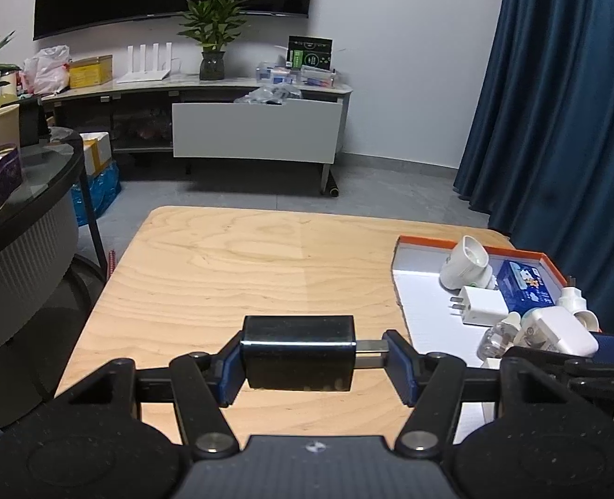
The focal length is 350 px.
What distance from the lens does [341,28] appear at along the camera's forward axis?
136.7 centimetres

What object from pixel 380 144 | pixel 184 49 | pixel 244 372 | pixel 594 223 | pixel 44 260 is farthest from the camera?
pixel 380 144

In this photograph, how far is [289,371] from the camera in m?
0.126

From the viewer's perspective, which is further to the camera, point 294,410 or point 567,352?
point 294,410

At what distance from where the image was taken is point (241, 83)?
3.971 ft

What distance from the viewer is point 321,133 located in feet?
3.934

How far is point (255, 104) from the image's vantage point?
1.121 meters

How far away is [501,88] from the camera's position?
4.275ft

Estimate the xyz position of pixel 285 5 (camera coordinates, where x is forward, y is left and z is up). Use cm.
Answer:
(124.0, 10.1, 105.9)

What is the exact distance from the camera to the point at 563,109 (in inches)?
37.08

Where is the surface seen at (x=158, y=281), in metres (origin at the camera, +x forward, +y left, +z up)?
(0.365, 0.167, -0.035)

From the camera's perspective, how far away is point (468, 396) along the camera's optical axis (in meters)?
0.089

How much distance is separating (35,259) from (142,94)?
98.1 centimetres

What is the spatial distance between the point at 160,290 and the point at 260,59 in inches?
56.28

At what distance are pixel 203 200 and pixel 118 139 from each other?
0.484 metres

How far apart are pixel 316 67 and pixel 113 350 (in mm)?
1445
